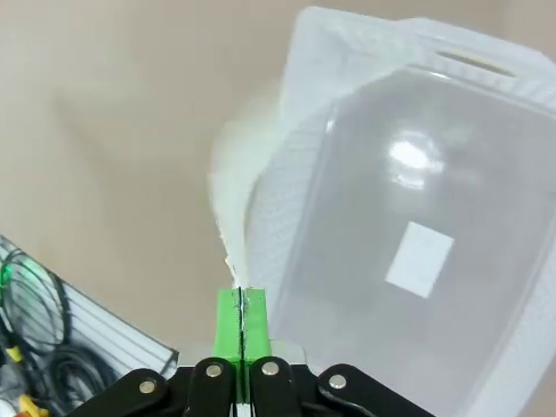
Estimate depth: the point at (x=367, y=183). Give it in centimetres. Roughly is fine. Just the number. 30
Estimate depth: the point at (x=292, y=88). Give it in centimetres. Roughly is fine. Just the number. 24
Estimate depth: the point at (x=476, y=29). Give it in centimetres. Roughly is fine. Just the number. 25
